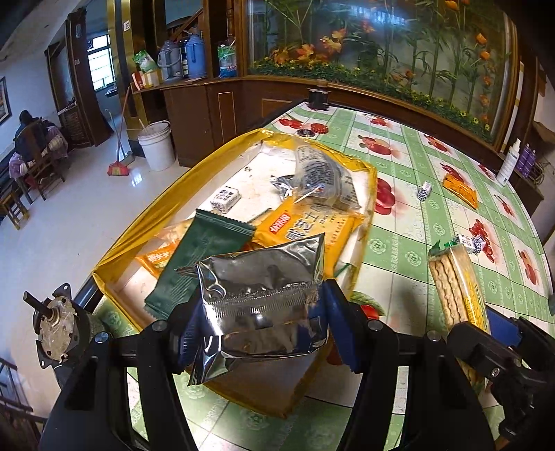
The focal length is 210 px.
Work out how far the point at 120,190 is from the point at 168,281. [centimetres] They're about 191.8 cm apart.
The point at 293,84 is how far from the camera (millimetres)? 1075 mm.
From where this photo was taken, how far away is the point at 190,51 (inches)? 41.4 in or so.
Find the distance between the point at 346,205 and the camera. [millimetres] Roughly 191 mm.
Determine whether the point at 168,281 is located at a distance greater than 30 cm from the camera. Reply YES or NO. NO.
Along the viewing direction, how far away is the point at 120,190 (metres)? I'd say 1.557 m.
